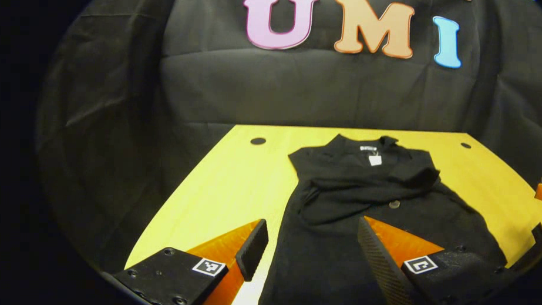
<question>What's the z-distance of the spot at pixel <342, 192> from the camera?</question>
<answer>12.6 inches</answer>
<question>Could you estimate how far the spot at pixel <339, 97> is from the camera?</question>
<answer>25.6 inches</answer>
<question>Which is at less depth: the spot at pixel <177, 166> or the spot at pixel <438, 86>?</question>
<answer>The spot at pixel <438, 86></answer>
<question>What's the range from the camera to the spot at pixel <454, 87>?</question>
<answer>18.1 inches</answer>
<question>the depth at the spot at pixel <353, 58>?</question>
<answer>21.8 inches</answer>
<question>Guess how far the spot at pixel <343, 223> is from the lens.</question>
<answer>10.9 inches</answer>
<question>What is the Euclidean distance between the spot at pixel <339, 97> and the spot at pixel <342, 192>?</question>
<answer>19.0 inches</answer>
